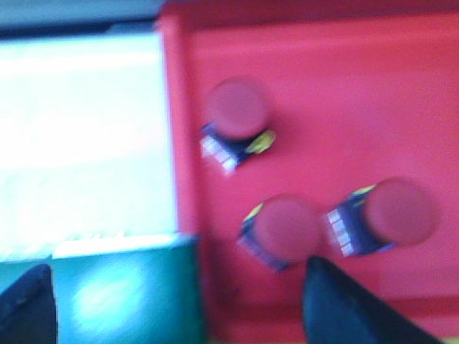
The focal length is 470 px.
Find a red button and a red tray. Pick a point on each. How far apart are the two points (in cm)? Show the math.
Red button: pixel (402, 213), depth: about 23.8 cm
Red tray: pixel (372, 72), depth: about 35.1 cm
Difference across the image: about 9.9 cm
Depth difference = 35.1 - 23.8 = 11.3 cm
Distance = sqrt(difference across the image^2 + depth difference^2) = sqrt(9.9^2 + 11.3^2) = 15.0 cm
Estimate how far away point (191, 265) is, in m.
0.260
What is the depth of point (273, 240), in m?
0.252
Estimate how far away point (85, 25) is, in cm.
36.2
